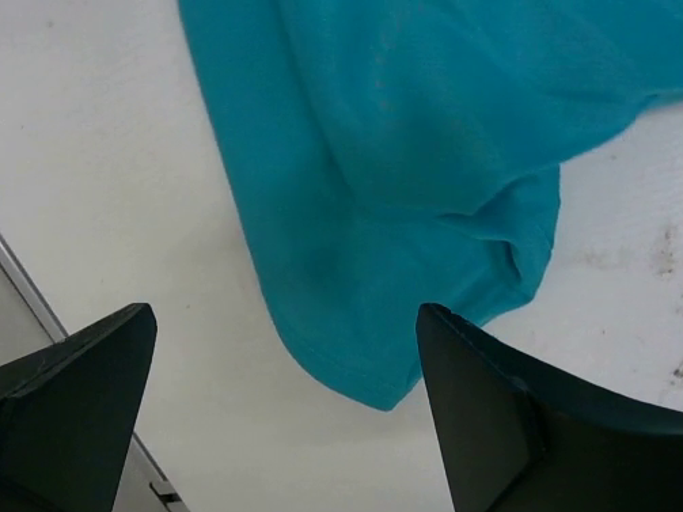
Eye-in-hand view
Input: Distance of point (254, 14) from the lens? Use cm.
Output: It's about 18.8 centimeters away.
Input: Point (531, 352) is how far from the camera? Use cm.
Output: About 21.9 centimeters from the camera.
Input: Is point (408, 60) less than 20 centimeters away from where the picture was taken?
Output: Yes
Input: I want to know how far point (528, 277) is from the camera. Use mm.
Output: Around 191 millimeters.
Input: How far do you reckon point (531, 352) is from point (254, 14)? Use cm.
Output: approx 16.8 centimeters
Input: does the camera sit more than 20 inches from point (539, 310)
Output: No
